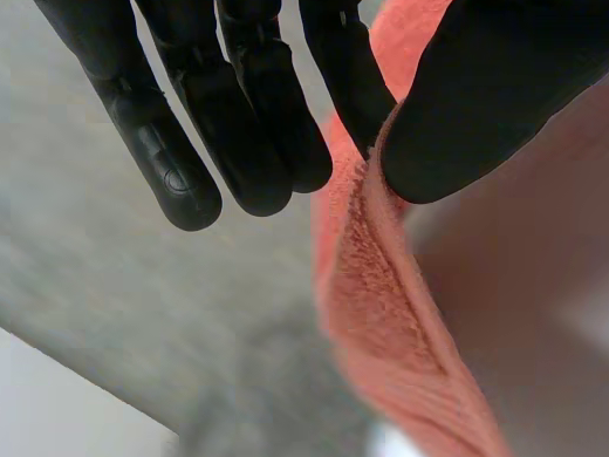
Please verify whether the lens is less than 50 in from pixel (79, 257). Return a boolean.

True

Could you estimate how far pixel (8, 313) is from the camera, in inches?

~22.6 in

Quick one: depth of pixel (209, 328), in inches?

~24.1 in

